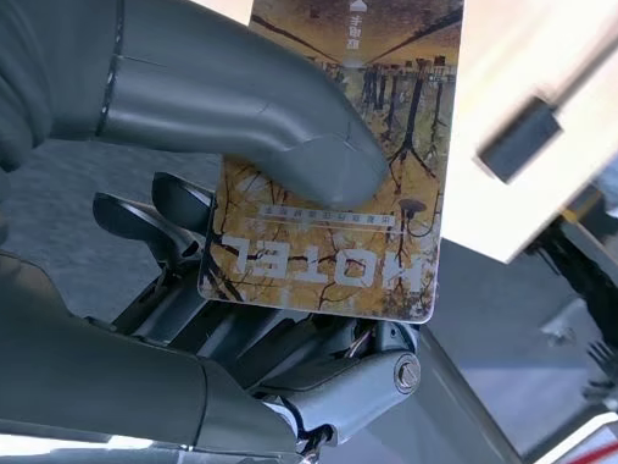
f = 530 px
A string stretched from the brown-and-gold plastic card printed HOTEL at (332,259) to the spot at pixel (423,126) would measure 38 mm.
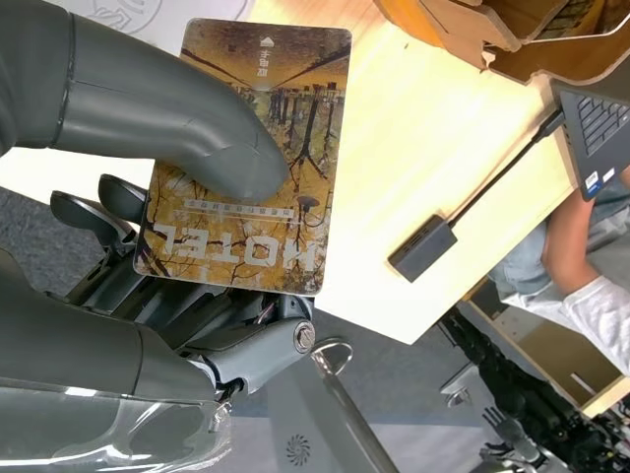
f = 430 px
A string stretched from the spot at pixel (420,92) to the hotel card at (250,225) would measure 250 mm.
